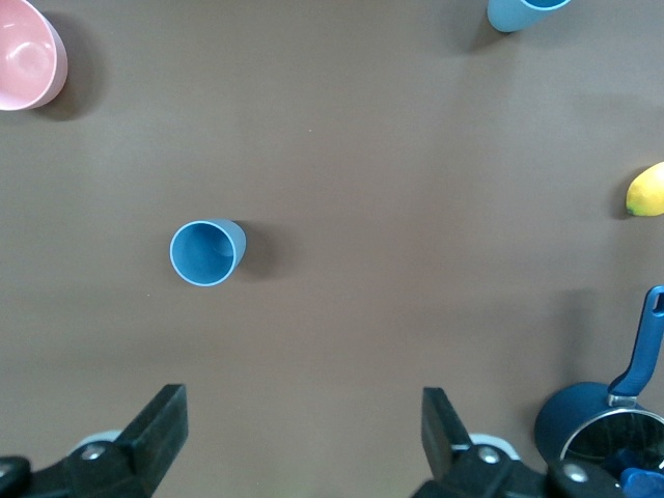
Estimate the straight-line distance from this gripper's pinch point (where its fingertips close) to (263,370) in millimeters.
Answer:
475

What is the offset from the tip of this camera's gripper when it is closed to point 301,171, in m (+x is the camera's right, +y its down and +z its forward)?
(-0.035, -0.169, 0.392)

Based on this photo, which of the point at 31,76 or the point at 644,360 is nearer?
the point at 644,360

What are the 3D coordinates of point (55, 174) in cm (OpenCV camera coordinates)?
(-39.5, -10.7, 56.3)

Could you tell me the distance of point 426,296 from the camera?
1.918 ft

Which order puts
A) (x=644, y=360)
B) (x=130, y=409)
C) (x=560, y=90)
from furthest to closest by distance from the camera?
(x=130, y=409) → (x=560, y=90) → (x=644, y=360)

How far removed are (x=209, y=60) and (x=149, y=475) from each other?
21.00 inches

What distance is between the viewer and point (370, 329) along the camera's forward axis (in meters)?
0.596

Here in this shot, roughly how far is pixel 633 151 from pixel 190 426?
76.4 centimetres

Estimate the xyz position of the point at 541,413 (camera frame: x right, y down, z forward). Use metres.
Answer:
(0.317, 0.251, 0.612)

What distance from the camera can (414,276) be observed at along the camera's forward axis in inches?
22.82

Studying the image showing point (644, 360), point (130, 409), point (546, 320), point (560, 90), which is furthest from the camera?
point (130, 409)

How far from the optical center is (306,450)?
2.087 feet

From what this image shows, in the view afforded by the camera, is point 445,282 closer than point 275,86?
No

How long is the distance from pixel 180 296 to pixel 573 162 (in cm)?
58.9

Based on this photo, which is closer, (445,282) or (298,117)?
(298,117)

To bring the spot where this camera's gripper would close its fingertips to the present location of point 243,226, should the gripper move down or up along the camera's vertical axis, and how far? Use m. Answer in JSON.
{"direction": "up", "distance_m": 0.094}

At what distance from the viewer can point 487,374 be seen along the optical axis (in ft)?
1.987

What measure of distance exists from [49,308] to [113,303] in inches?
3.94

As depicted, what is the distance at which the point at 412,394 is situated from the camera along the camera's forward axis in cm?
61.5

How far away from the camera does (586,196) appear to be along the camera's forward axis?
0.554 metres

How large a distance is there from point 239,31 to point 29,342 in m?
0.556

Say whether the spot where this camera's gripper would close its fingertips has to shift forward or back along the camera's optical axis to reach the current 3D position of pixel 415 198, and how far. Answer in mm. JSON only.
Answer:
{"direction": "forward", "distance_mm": 395}

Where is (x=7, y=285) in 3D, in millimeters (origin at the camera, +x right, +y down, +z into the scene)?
(-488, 53, 594)

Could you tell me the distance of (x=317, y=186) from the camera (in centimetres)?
55.9

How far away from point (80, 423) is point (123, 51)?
56.6cm

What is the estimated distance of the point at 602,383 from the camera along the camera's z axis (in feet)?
1.980
